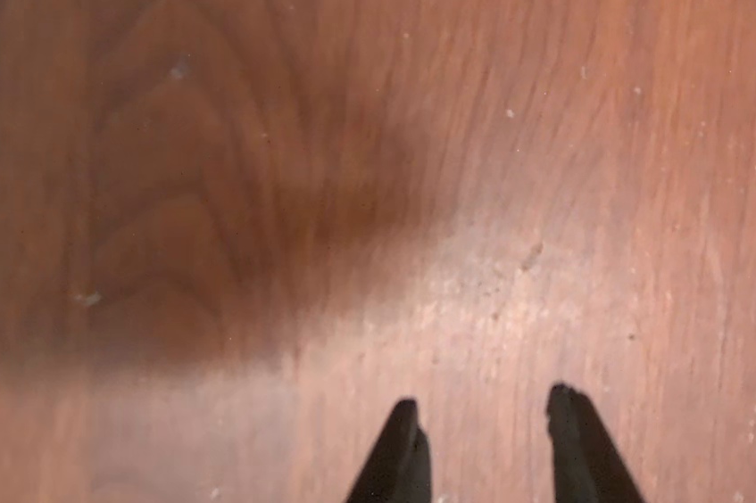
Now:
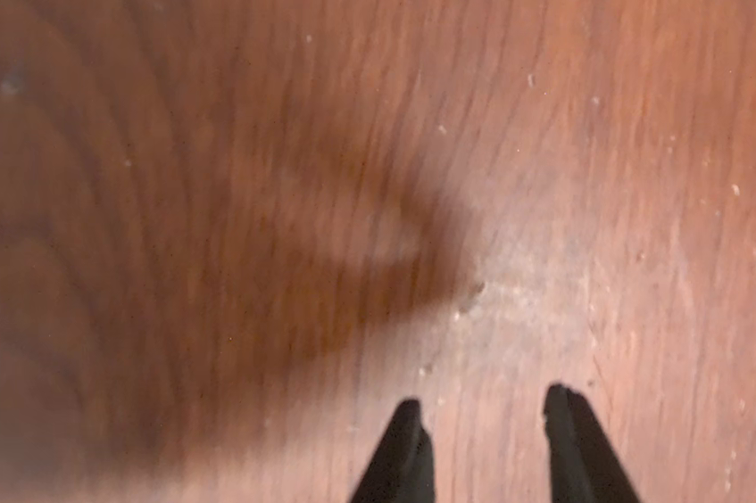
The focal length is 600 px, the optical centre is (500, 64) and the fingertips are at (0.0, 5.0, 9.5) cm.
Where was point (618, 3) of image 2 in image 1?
[657, 7]
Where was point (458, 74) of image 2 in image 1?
[524, 66]
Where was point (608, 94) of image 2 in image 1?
[648, 84]
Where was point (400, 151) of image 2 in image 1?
[476, 130]
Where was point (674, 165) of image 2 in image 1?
[704, 147]
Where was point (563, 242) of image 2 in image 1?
[609, 211]
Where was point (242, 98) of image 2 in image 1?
[352, 84]
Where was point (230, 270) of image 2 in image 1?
[339, 227]
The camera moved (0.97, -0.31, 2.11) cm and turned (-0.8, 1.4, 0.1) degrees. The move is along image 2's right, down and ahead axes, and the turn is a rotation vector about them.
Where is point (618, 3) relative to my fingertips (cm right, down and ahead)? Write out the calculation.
Match in image 1: (657, 7)
Lens distortion: small
Without the rotation = (657, 7) rotated by (0.8, -1.4, -0.1) degrees = (642, -1)
Disparity in x = 642 - 618 = 24 px
Pixels from centre = 642 - 500 = 142 px
Depth = (focal length * move right - pixels from centre * move ahead) / disparity = (600 * 0.97 - 142 * 2.11) / 24 = (582 - 299.62) / 24 = 282.38 / 24 = 11.8 cm
Right of the camera = (x - centre x) * depth / focal length = (618 - 500) * 11.8 / 600 = 2.3 cm
Down from the camera = (y - centre y) * depth / focal length = (3 - 64) * 11.8 / 600 = -1.2 cm
Offset = (right, down, depth) - fingertips = (2.3, -1.2, 11.8) - (0.0, 5.0, 9.5) = (2.3, -6.2, 2.3) cm
Would closing now pinch that exact spot? no
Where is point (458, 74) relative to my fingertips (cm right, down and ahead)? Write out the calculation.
Match in image 1: (524, 66)
Lens distortion: small
Without the rotation = (524, 66) rotated by (0.8, -1.4, -0.1) degrees = (509, 58)
Disparity in x = 509 - 458 = 51 px
Pixels from centre = 509 - 500 = 9 px
Depth = (focal length * move right - pixels from centre * move ahead) / disparity = (600 * 0.97 - 9 * 2.11) / 51 = (582 - 18.99) / 51 = 563.01 / 51 = 11.0 cm
Right of the camera = (x - centre x) * depth / focal length = (458 - 500) * 11.0 / 600 = -0.8 cm
Down from the camera = (y - centre y) * depth / focal length = (74 - 64) * 11.0 / 600 = 0.2 cm
Offset = (right, down, depth) - fingertips = (-0.8, 0.2, 11.0) - (0.0, 5.0, 9.5) = (-0.8, -4.8, 1.5) cm
Would closing now pinch that exact spot? no
